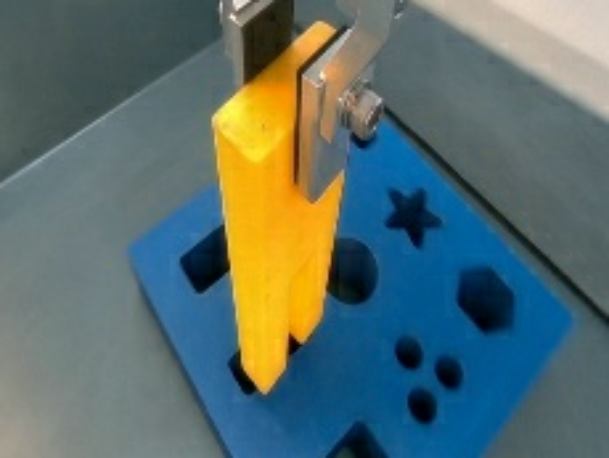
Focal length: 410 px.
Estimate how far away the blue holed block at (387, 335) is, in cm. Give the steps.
Real span ≈ 23.8 cm
Endpoints: (215, 425), (525, 264)
Span in the image = √((525 - 215)² + (425 - 264)²) = 349 px
Depth = focal length × real span / span in the image = 410 × 23.8 / 349 = 28.0 cm
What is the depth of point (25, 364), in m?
0.315
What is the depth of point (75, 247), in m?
0.361
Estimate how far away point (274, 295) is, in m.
0.180
